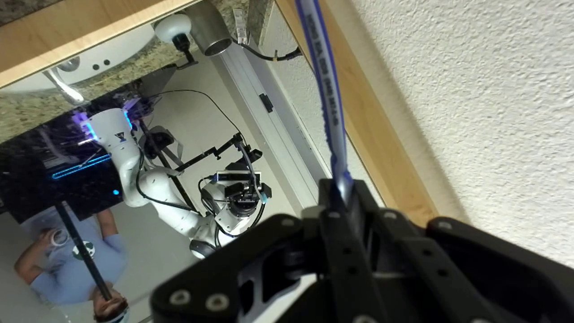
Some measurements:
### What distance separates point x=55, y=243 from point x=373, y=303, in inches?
My estimate is 98.0 inches.

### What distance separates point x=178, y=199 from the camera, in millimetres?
Approximately 1295 millimetres.

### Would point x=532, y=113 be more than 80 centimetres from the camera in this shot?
no

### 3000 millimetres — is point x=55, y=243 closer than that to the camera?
yes

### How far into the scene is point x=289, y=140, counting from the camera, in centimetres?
I'd say 208.1 centimetres.

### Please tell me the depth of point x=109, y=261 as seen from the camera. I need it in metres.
I'd say 2.131 metres.

